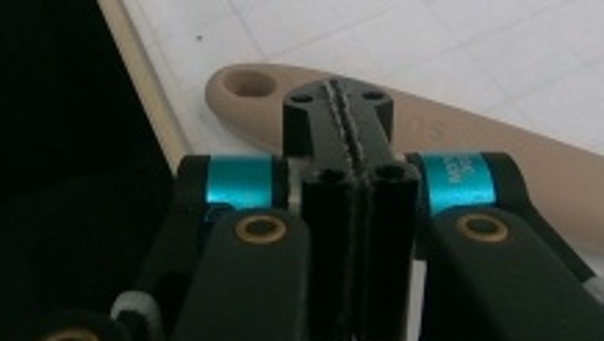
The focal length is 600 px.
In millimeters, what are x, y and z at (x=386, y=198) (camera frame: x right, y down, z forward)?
(10, 3, 75)

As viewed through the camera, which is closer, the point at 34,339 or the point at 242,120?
the point at 34,339

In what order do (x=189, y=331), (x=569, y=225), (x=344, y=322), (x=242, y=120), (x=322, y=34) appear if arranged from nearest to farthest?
1. (x=189, y=331)
2. (x=344, y=322)
3. (x=569, y=225)
4. (x=242, y=120)
5. (x=322, y=34)

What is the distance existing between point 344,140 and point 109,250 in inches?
6.73

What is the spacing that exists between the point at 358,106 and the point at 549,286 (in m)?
0.041

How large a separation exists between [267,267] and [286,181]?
2.3 centimetres

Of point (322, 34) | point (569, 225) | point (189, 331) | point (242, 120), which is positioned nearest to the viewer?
point (189, 331)

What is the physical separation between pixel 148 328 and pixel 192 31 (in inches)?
4.43

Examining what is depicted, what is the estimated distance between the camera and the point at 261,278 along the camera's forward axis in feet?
0.202

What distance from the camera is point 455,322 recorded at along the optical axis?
0.064 meters

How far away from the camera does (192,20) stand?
0.540 ft

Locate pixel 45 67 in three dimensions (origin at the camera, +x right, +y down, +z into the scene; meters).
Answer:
(-0.128, -0.051, 0.290)

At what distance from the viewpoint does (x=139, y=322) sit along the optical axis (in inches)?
2.54

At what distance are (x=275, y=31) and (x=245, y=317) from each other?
4.63 inches

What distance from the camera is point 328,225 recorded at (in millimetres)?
77

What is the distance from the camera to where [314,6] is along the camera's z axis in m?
0.166

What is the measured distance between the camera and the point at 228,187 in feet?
0.271

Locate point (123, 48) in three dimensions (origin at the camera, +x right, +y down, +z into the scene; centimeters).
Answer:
(-5.0, -3.4, 16.4)

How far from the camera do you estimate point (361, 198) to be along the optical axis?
0.077m

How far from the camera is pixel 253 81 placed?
0.148 metres

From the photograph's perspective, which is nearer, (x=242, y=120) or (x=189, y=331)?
(x=189, y=331)

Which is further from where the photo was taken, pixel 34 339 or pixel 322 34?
pixel 322 34

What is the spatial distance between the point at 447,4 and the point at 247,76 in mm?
61
